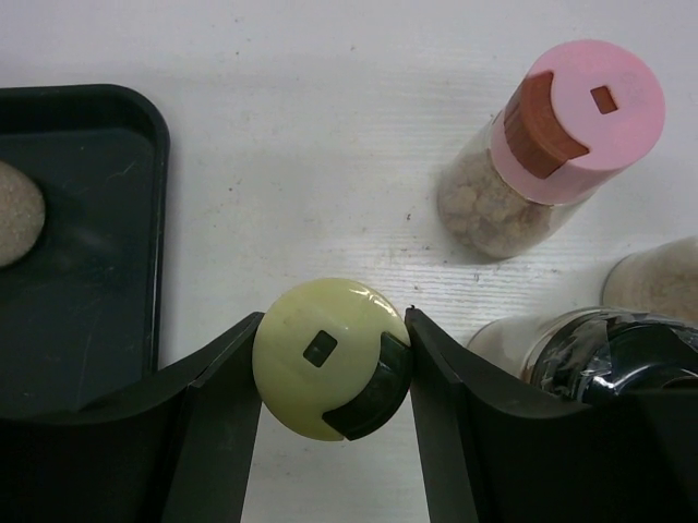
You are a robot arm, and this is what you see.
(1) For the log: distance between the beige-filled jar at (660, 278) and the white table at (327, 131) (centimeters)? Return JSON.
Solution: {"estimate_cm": 18.4}
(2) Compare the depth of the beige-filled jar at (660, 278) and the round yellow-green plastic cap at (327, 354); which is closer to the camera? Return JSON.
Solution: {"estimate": "round yellow-green plastic cap"}
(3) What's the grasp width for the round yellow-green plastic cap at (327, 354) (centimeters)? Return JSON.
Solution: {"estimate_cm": 4.4}
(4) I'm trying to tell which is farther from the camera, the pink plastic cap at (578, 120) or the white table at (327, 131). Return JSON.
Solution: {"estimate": "white table"}
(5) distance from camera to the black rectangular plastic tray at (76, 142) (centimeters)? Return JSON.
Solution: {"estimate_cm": 25.4}
